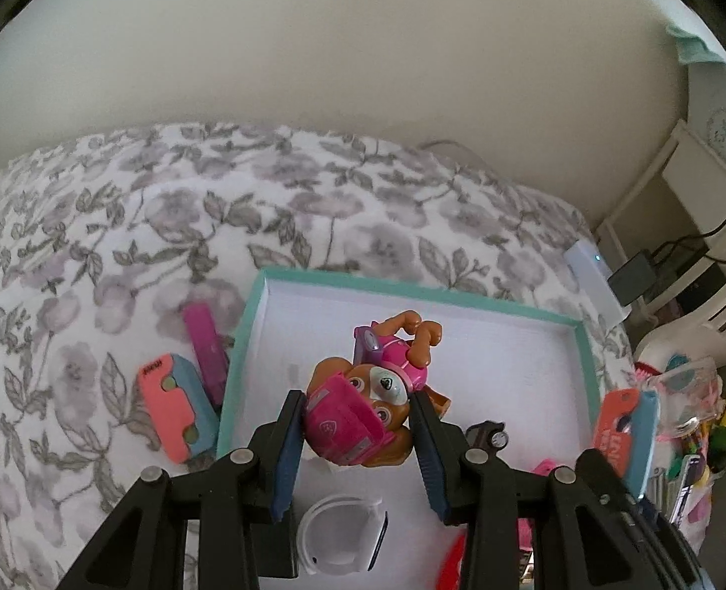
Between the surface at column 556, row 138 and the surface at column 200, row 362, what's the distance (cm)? ~53.5cm
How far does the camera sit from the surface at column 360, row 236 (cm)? It's roughly 27.2cm from the lens.
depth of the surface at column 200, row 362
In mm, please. Approximately 185mm.
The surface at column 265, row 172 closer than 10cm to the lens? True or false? False
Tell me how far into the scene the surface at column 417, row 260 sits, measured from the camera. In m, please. I'd say 0.275m.
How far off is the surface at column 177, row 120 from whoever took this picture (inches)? Somewhere near 14.5in.
